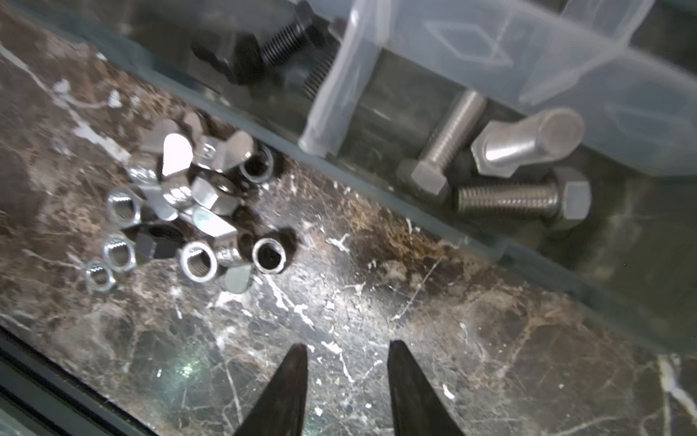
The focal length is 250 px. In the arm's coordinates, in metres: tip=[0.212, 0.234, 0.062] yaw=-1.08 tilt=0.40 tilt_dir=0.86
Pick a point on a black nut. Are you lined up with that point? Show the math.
Black nut: at (158, 239)
Going straight down, the gripper lands at: (358, 297)
Offset right in the picture ≈ -0.115 m
Offset up in the picture ≈ 0.034 m
Picture right, in the arm's axes = (cos(yaw), sin(yaw)) = (cos(-1.08), sin(-1.08)) = (0.471, -0.882)
Picture up, in the arm's axes = (-sin(yaw), cos(yaw)) = (0.882, 0.471)
Move = offset right * picture right + offset up * picture up = -0.115 * (0.471, -0.882) + 0.034 * (0.882, 0.471) = (-0.024, 0.117) m
New position = tip + move = (0.212, 0.234) + (-0.024, 0.117) = (0.188, 0.351) m
Distance to move = sqrt((-0.024)^2 + 0.117^2) = 0.119 m
Lined up (within 0.02 m)? 0.119 >= 0.02, so no
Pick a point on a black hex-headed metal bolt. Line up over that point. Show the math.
Black hex-headed metal bolt: at (301, 33)
Going straight down, the gripper lands at: (358, 297)
Offset right in the picture ≈ -0.027 m
Offset up in the picture ≈ 0.131 m
Picture right, in the arm's axes = (cos(yaw), sin(yaw)) = (cos(-1.08), sin(-1.08)) = (0.471, -0.882)
Picture up, in the arm's axes = (-sin(yaw), cos(yaw)) = (0.882, 0.471)
Move = offset right * picture right + offset up * picture up = -0.027 * (0.471, -0.882) + 0.131 * (0.882, 0.471) = (0.103, 0.086) m
New position = tip + move = (0.212, 0.234) + (0.103, 0.086) = (0.315, 0.320) m
Distance to move = sqrt(0.103^2 + 0.086^2) = 0.134 m
Already lined up (within 0.02 m)? 0.134 >= 0.02, so no
